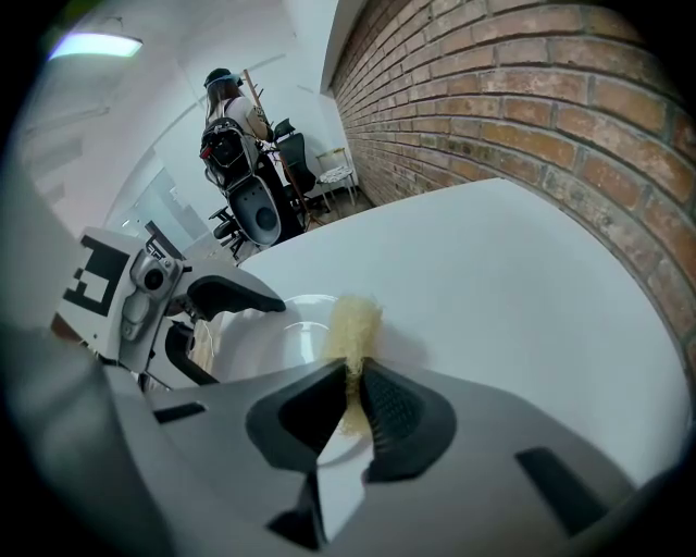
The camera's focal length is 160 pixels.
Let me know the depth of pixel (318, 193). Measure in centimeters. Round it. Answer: 225
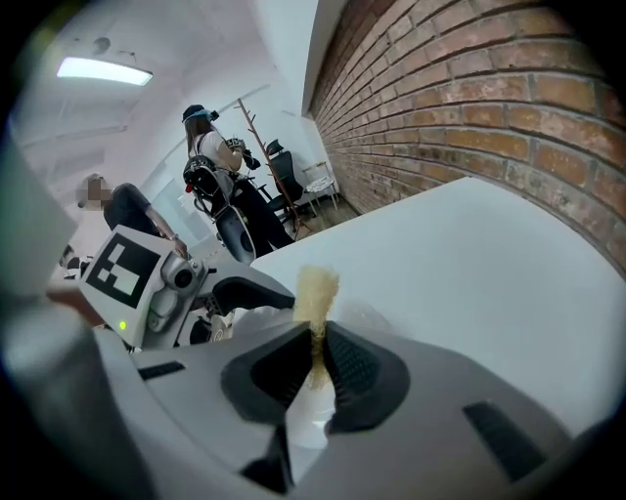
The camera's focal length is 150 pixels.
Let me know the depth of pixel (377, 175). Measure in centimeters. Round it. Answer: 84
